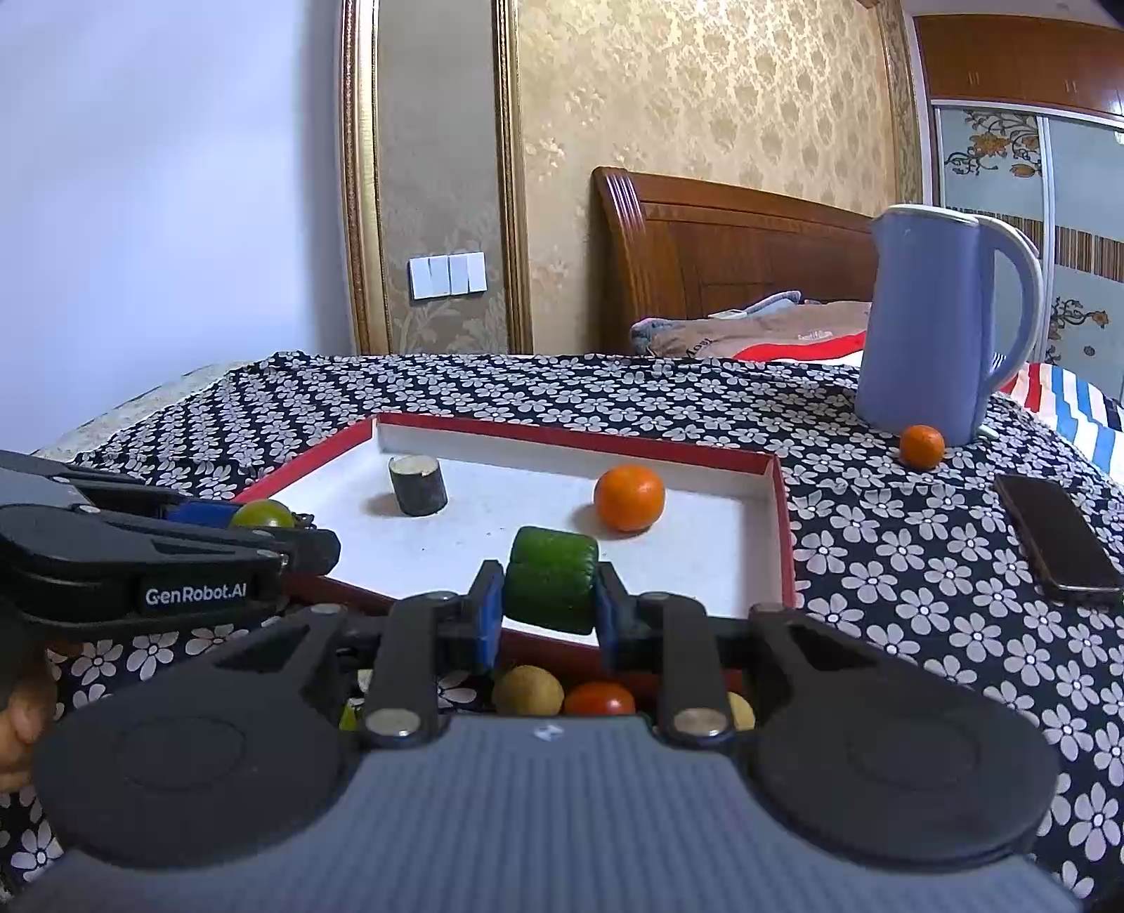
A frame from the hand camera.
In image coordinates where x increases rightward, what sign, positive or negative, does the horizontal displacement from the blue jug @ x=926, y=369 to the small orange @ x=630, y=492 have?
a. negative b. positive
a
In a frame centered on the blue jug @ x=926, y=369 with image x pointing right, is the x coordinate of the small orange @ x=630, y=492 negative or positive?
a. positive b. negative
b
